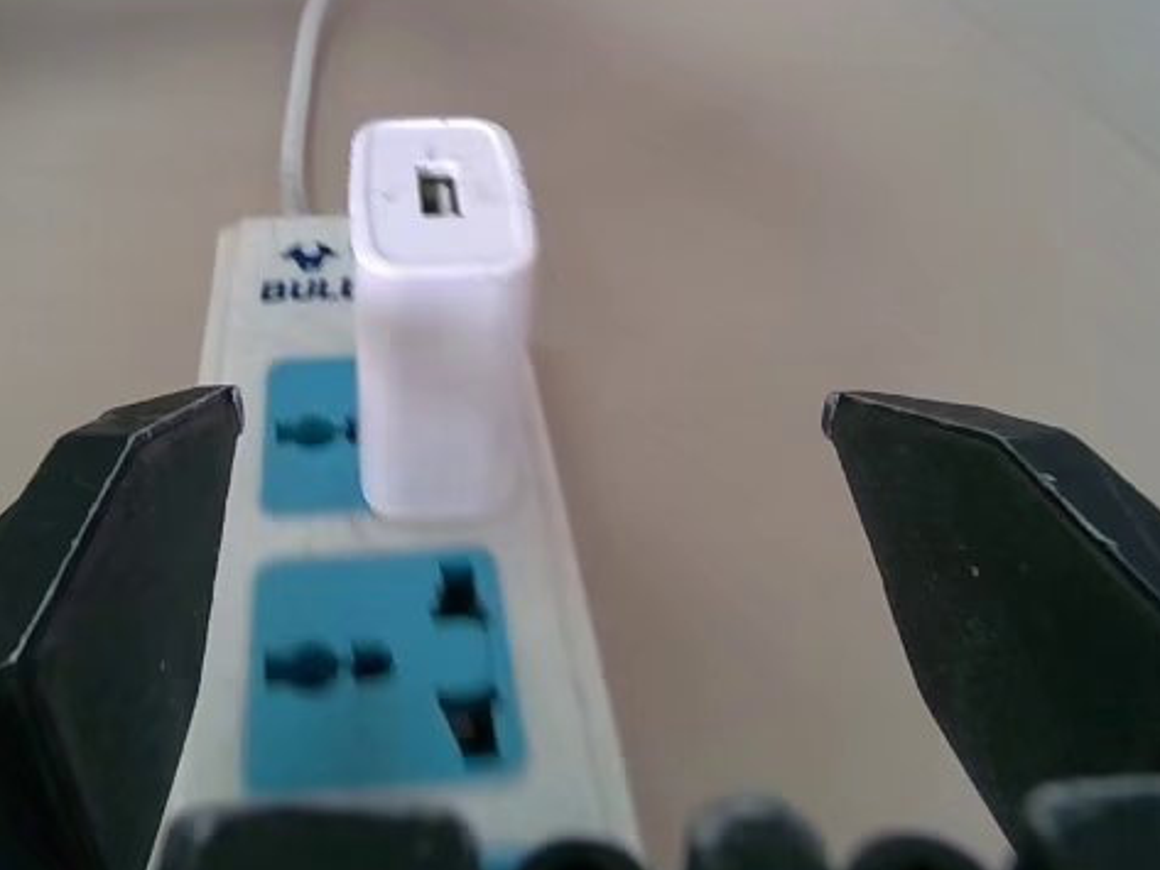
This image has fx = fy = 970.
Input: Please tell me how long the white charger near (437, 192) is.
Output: 0.067m.
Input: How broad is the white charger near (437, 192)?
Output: Close to 0.026m.
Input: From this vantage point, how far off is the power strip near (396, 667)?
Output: Roughly 0.145m from the viewpoint.
